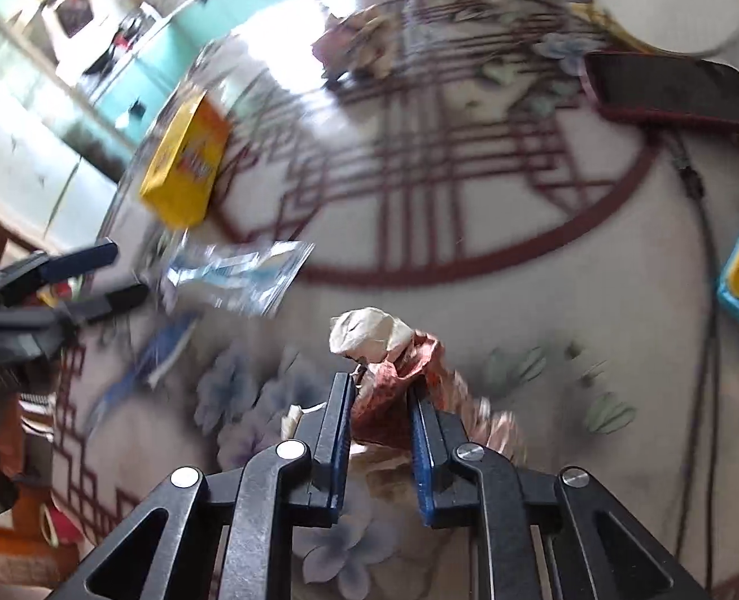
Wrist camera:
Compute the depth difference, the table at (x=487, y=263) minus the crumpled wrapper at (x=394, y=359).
The extra depth of the table at (x=487, y=263) over the crumpled wrapper at (x=394, y=359) is 6.1 centimetres.
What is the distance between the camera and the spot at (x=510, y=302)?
Relative to the camera, the spot at (x=510, y=302) sits at a depth of 16.5 centimetres.
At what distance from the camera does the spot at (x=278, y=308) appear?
The distance from the camera to the spot at (x=278, y=308) comes out to 21.3 centimetres.
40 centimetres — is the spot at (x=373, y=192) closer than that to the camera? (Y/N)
Y
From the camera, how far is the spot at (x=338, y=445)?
The z-distance from the camera to the spot at (x=338, y=445) is 8.4 centimetres.
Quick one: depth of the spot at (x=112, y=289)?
In camera coordinates, the spot at (x=112, y=289) has a depth of 12.8 centimetres.
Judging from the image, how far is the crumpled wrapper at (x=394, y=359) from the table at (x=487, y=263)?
The estimated distance from the table at (x=487, y=263) to the crumpled wrapper at (x=394, y=359) is 9.0 centimetres.
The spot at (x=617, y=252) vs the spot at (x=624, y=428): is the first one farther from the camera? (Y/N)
Y
